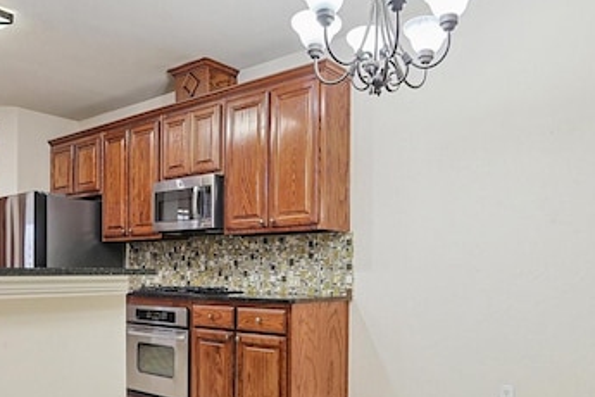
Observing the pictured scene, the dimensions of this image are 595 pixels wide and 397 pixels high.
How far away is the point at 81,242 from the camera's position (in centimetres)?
492

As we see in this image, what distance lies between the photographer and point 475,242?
3.03 m

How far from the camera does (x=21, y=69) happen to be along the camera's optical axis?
4465 millimetres

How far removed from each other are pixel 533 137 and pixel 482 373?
134 centimetres

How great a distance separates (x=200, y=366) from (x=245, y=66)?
7.67ft

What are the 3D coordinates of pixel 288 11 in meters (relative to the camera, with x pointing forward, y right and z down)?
(3.43, -0.05, -1.14)

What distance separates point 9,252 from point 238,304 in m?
2.58

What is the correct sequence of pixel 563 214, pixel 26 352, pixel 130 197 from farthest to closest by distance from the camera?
pixel 130 197, pixel 563 214, pixel 26 352

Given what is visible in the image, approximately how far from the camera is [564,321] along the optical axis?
105 inches

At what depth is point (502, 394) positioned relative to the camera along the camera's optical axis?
282cm

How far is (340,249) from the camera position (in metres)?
3.62

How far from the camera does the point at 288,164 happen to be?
11.5 feet

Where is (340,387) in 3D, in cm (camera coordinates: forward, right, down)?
(341, 29, 126)

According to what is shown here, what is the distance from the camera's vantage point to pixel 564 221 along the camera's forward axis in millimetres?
2731

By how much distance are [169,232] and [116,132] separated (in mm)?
1219

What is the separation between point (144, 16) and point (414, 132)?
73.2 inches

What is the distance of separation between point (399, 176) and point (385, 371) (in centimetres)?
125

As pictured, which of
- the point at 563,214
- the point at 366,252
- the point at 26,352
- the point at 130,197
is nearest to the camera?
the point at 26,352

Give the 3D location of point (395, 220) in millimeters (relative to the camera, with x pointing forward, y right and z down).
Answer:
(3371, 629, 146)

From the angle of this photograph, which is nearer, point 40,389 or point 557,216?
point 40,389

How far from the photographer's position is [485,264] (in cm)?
297

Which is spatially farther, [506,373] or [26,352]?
[506,373]
